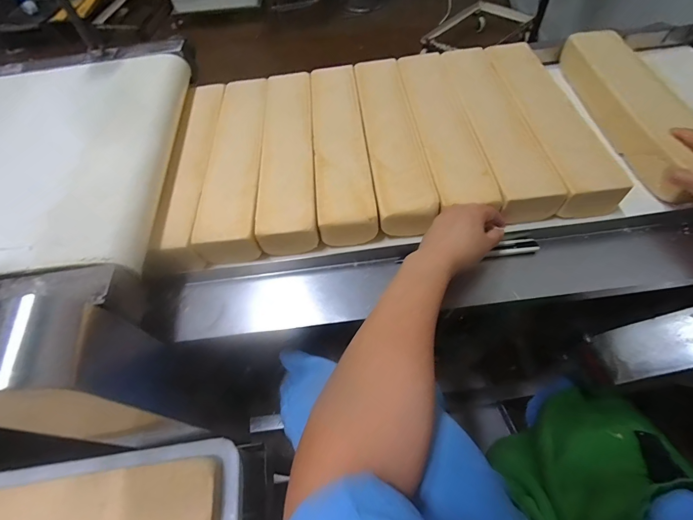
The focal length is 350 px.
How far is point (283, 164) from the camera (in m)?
0.520
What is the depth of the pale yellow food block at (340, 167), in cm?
54.3
